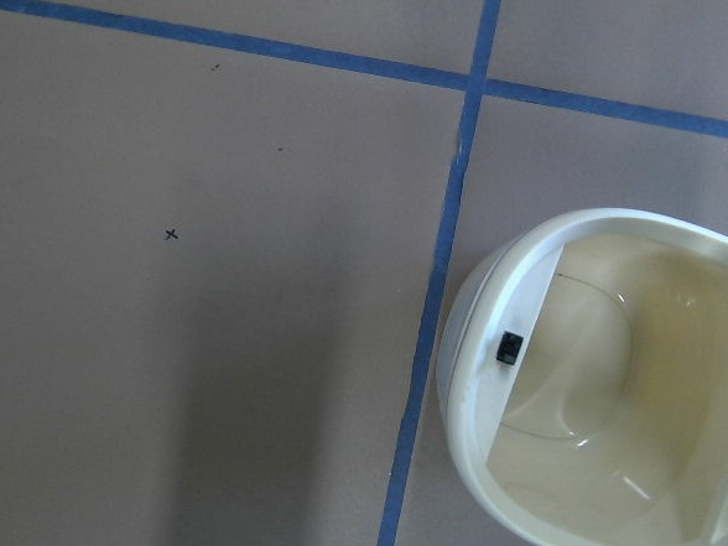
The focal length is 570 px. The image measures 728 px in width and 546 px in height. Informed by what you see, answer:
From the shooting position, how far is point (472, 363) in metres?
0.216

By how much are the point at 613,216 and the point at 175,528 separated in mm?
312

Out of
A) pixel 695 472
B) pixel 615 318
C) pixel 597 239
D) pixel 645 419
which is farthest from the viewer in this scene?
pixel 615 318

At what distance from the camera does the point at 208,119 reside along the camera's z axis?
0.358m

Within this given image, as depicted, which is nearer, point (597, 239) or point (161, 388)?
point (597, 239)

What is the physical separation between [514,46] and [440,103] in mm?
57

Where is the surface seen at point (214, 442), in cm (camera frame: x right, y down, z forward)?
(-9.3, 10.5, 35.5)

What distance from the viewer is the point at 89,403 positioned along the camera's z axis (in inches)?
14.14

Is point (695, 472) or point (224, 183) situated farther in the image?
point (224, 183)

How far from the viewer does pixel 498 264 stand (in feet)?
0.732

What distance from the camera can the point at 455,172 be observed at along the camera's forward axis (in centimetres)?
35.1

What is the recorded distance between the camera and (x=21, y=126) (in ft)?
1.193

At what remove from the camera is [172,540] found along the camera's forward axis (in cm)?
35.5

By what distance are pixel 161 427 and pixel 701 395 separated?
1.005ft

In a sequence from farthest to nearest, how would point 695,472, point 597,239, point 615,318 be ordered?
point 615,318
point 695,472
point 597,239

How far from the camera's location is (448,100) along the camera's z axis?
352 mm

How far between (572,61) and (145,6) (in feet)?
0.875

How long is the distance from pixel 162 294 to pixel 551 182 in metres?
0.250

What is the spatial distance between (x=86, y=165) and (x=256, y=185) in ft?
0.355

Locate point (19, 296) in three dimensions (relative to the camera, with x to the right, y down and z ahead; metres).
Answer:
(-0.216, 0.015, 0.362)

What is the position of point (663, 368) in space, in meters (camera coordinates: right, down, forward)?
(0.166, 0.053, 0.315)

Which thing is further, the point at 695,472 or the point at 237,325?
the point at 237,325

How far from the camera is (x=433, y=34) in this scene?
35.3 cm
